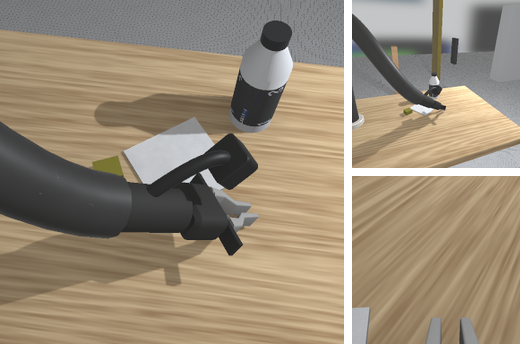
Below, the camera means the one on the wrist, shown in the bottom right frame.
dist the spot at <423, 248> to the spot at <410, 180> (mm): 94
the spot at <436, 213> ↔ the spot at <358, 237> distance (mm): 73
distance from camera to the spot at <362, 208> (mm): 150
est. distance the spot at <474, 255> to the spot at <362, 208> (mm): 105
